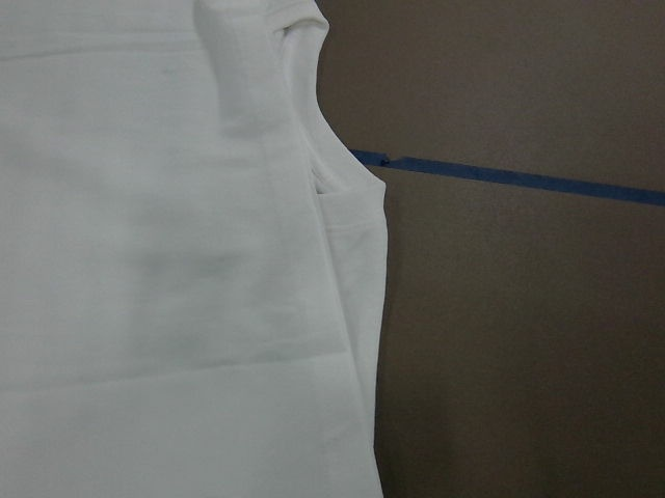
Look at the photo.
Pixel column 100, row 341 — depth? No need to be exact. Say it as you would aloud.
Twenty-four centimetres
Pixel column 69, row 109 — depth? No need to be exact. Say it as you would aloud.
Thirty-one centimetres
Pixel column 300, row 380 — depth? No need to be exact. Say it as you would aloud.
Twenty-four centimetres
